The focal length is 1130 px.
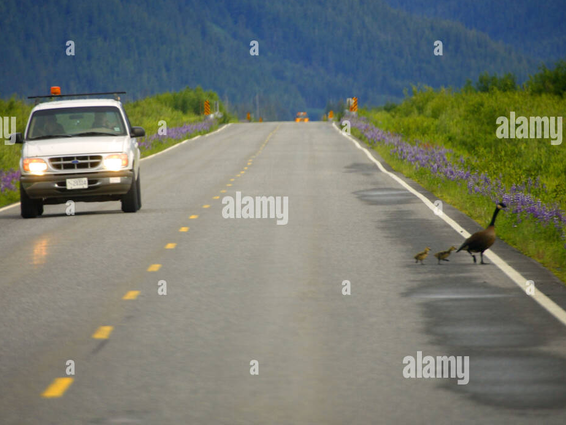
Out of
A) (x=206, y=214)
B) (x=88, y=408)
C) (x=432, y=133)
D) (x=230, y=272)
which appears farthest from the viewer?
(x=432, y=133)

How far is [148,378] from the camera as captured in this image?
803 cm

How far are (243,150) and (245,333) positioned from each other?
3658 cm

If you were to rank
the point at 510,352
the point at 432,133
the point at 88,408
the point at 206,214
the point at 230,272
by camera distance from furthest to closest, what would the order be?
1. the point at 432,133
2. the point at 206,214
3. the point at 230,272
4. the point at 510,352
5. the point at 88,408

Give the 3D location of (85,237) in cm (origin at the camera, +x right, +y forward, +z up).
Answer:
(-302, 1727, -38)

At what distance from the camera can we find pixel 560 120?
43.5 meters

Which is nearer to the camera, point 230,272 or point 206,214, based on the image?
point 230,272

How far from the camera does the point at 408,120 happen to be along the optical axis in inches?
2103

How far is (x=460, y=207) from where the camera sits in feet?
69.9

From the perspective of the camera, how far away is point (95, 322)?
10231mm

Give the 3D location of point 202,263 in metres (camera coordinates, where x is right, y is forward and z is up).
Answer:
(-1.00, 14.13, -0.64)

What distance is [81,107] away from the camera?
2149 centimetres

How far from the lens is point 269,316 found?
34.4 ft

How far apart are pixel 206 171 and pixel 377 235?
16742 mm

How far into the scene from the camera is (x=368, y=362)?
8.52 meters

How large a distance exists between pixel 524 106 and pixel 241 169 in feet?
65.9

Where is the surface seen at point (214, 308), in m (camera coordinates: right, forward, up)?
(-0.66, 10.92, -0.93)

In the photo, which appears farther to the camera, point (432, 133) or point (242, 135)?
point (242, 135)

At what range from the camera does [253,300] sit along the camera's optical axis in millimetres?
11378

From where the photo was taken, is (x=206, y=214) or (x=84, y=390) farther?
(x=206, y=214)

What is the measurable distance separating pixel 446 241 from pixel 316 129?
164 feet

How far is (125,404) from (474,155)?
28.5 metres

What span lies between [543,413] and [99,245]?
9998 millimetres
